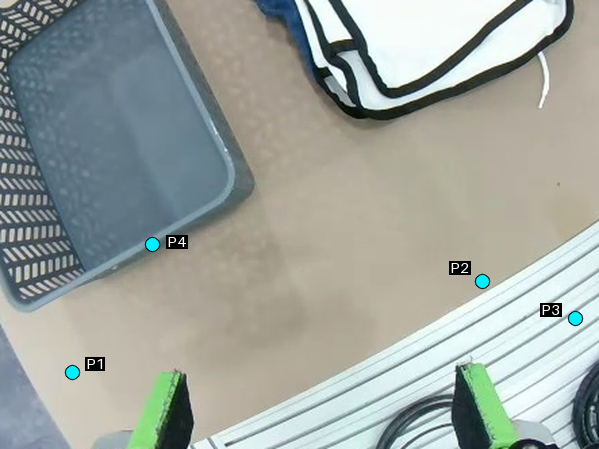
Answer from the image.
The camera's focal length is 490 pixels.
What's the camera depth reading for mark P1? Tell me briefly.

The depth of mark P1 is 485 mm.

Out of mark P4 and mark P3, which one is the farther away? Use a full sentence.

Between mark P4 and mark P3, the object deeper in the scene is mark P3.

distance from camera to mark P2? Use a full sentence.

In camera coordinates, mark P2 has a depth of 437 mm.

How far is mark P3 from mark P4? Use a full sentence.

The vector from mark P3 to mark P4 has a length of 528 mm.

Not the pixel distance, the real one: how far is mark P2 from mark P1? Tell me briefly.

Mark P2 and mark P1 are 440 mm apart.

